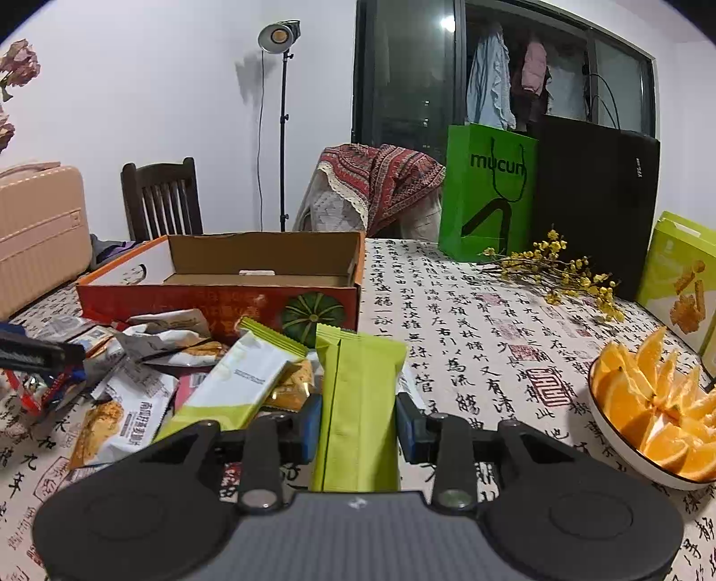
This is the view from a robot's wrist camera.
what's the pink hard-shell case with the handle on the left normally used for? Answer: Carrying belongings when travelling
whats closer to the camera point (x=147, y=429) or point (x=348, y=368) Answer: point (x=348, y=368)
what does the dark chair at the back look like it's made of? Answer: It looks like it's made of dark wood.
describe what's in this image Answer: A gripper holds a green packet over a table covered in a cloth with Chinese writing, with a pile of snack packets, an open box, a bowl of orange wedges, yellow flowers and a green mucun bag around it.
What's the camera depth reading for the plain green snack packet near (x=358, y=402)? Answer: 130 mm
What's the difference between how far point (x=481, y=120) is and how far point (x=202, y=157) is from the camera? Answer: 892 mm
